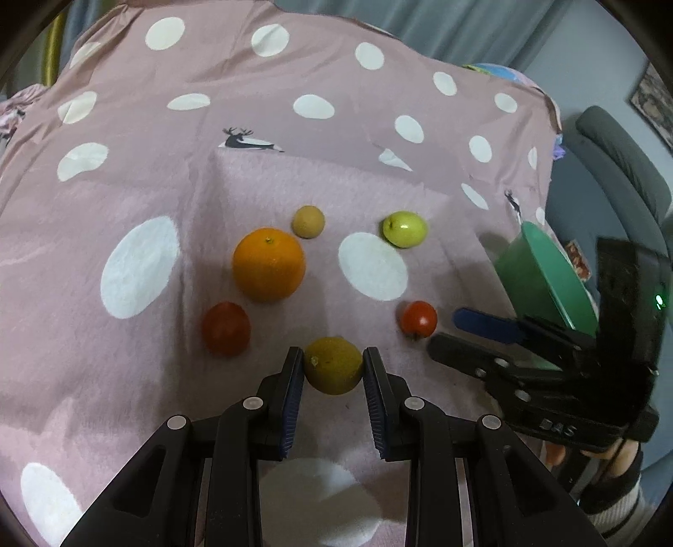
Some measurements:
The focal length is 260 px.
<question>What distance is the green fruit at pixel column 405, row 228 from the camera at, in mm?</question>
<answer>Roughly 224 mm from the viewpoint.</answer>
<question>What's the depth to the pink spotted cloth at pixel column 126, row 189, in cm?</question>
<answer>It's 15.4 cm away.</answer>
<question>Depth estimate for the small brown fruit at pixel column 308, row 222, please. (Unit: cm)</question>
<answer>Depth: 19.7 cm.</answer>
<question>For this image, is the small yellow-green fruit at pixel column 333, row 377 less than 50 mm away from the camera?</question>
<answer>no</answer>
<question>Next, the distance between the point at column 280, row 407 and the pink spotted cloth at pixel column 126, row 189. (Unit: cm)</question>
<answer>My estimate is 21.3 cm.</answer>
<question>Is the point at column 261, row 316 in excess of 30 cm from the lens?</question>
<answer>no</answer>
